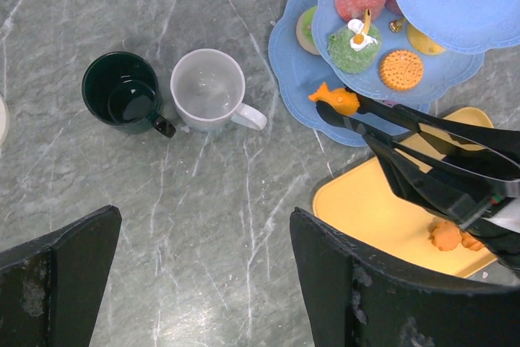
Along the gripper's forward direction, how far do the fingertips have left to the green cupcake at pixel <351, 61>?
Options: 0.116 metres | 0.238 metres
0.238 metres

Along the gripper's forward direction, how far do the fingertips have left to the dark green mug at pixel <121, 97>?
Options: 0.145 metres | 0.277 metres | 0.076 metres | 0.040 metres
0.277 metres

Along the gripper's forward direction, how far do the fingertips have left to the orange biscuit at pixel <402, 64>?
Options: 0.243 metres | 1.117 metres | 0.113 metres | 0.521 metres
0.243 metres

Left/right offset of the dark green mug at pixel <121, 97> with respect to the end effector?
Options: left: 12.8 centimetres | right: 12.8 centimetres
left: 12.8 centimetres

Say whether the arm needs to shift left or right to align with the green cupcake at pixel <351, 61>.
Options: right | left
right

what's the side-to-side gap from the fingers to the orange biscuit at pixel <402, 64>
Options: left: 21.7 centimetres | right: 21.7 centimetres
right: 21.7 centimetres

